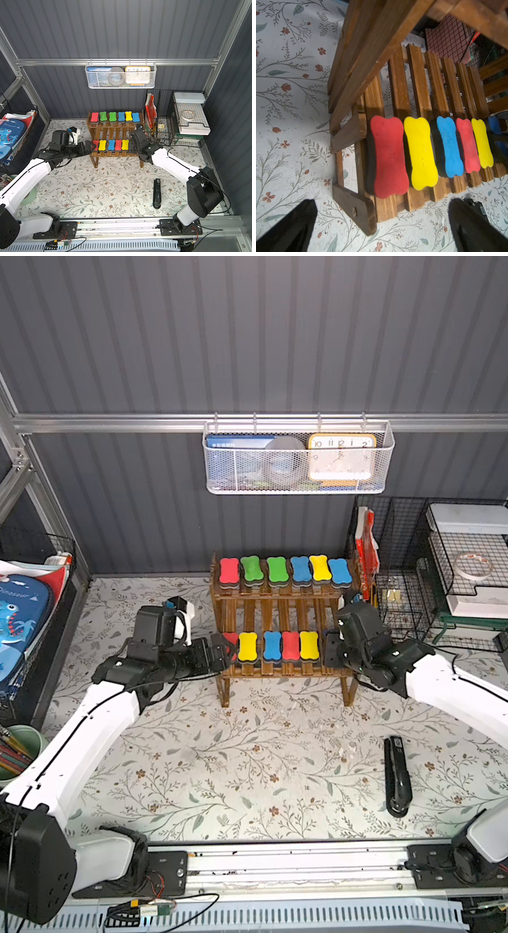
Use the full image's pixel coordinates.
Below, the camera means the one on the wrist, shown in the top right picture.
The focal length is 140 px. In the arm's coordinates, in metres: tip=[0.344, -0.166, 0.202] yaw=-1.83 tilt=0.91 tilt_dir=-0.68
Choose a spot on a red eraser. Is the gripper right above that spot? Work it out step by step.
Red eraser: pixel (389, 157)
Where the gripper would land: (367, 201)
Gap right in the image ~ 0.019 m
Gap up in the image ~ 0.034 m
Image right, in the arm's axes = (cos(yaw), sin(yaw)) = (cos(-1.83), sin(-1.83)) = (-0.256, -0.967)
Image up, in the arm's axes = (-sin(yaw), cos(yaw)) = (0.967, -0.256)
Move = gap right * image right + gap up * image up = 0.019 * (-0.256, -0.967) + 0.034 * (0.967, -0.256) = (0.028, -0.027) m
Goal = tip + move = (0.344, -0.166) + (0.028, -0.027) = (0.372, -0.193) m
Distance to move = sqrt(0.028**2 + (-0.027)**2) = 0.039 m
Lined up (within 0.02 m)? 0.039 >= 0.02, so no
